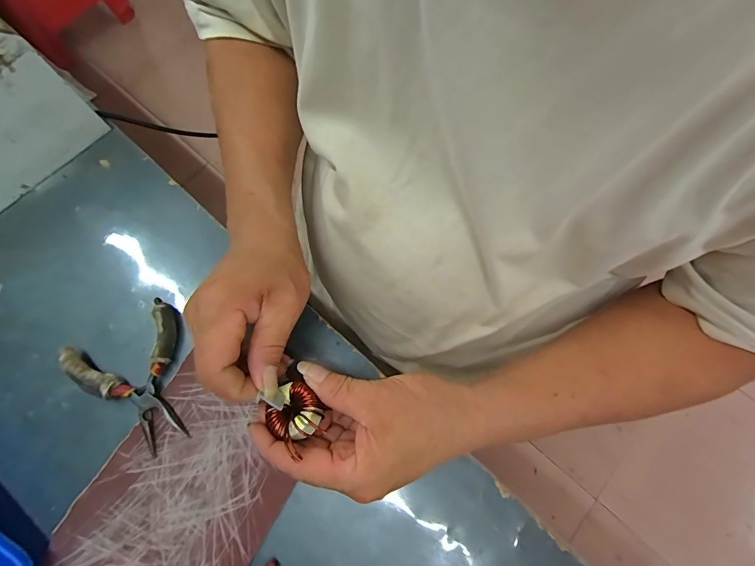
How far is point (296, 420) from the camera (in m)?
0.247
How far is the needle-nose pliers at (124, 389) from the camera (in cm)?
31.7
